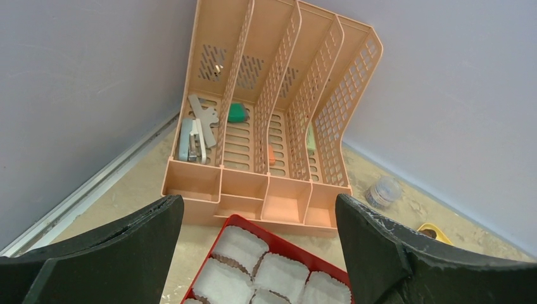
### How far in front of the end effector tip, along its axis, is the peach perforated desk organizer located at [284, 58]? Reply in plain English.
Moving straight along its axis, the tool tip reaches the level of the peach perforated desk organizer after 37.1cm.

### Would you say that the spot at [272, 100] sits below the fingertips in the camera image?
No.

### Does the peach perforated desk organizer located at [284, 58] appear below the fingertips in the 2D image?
No.

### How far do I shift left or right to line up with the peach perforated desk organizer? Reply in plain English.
The left/right displacement of the peach perforated desk organizer relative to the tool tip is 3.0cm to the right.

